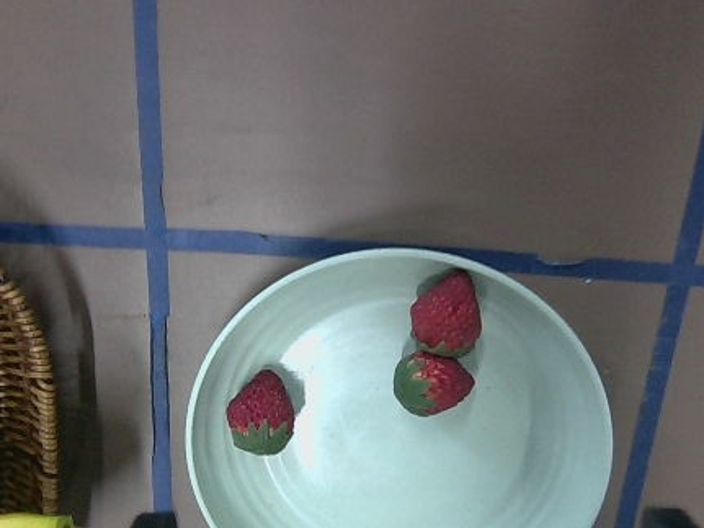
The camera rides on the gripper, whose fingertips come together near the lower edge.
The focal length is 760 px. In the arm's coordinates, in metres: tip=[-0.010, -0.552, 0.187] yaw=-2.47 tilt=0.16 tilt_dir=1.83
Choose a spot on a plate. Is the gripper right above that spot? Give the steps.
Plate: at (392, 519)
Spot straight below the gripper: (414, 279)
Offset right in the picture ≈ -0.010 m
Offset up in the picture ≈ -0.129 m
Picture right, in the arm's axes = (cos(yaw), sin(yaw)) = (cos(-2.47), sin(-2.47)) = (-0.783, -0.622)
Picture up, in the arm's axes = (-sin(yaw), cos(yaw)) = (0.622, -0.783)
Move = offset right × picture right + offset up × picture up = -0.010 × (-0.783, -0.622) + (-0.129) × (0.622, -0.783) = (-0.072, 0.107) m
Target = tip + move = (-0.010, -0.552) + (-0.072, 0.107) = (-0.082, -0.445) m
Length of the move = √((-0.072)² + 0.107²) = 0.129 m
Lined up (within 0.02 m)? 0.129 ≥ 0.02, so no
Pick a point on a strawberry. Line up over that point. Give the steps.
Strawberry: at (262, 416)
Spot straight below the gripper: (414, 279)
Offset right in the picture ≈ -0.067 m
Offset up in the picture ≈ -0.059 m
Picture right, in the arm's axes = (cos(yaw), sin(yaw)) = (cos(-2.47), sin(-2.47)) = (-0.783, -0.622)
Picture up, in the arm's axes = (-sin(yaw), cos(yaw)) = (0.622, -0.783)
Move = offset right × picture right + offset up × picture up = -0.067 × (-0.783, -0.622) + (-0.059) × (0.622, -0.783) = (0.016, 0.088) m
Target = tip + move = (-0.010, -0.552) + (0.016, 0.088) = (0.006, -0.464) m
Length of the move = √(0.016² + 0.088²) = 0.089 m
Already lined up (within 0.02 m)? 0.089 ≥ 0.02, so no
